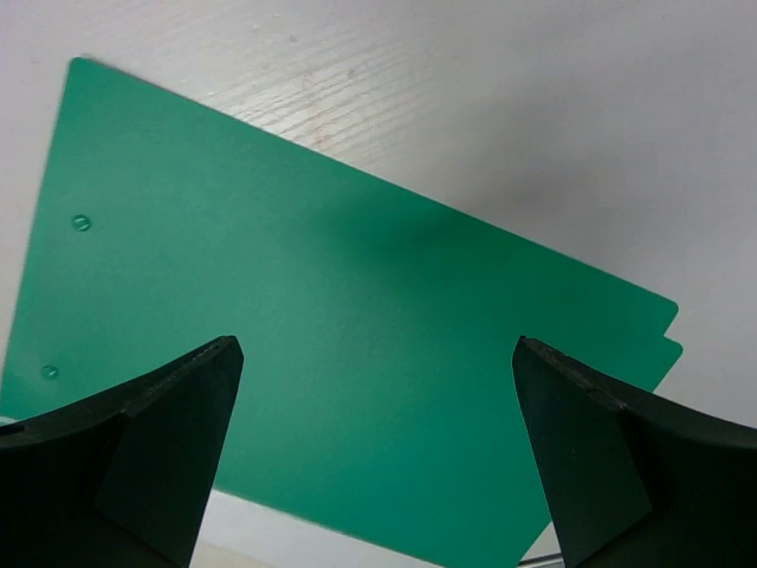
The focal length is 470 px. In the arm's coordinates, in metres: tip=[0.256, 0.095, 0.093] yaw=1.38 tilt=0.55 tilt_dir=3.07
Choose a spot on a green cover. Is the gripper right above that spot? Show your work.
Green cover: pixel (376, 307)
Going straight down, the gripper lands at: (389, 271)
Offset right in the image ≈ -0.007 m
Offset up in the image ≈ -0.019 m
Image right, in the arm's axes = (cos(yaw), sin(yaw)) = (cos(1.38), sin(1.38)) = (0.190, 0.982)
Image up, in the arm's axes = (-sin(yaw), cos(yaw)) = (-0.982, 0.190)
Move = offset right × image right + offset up × image up = -0.007 × (0.190, 0.982) + (-0.019) × (-0.982, 0.190) = (0.017, -0.010) m
New position = tip + move = (0.256, 0.095) + (0.017, -0.010) = (0.273, 0.085) m
Distance to move = √(0.017² + (-0.010)²) = 0.01972 m
Lined up (within 0.02 m)? 0.01972 < 0.02, so yes
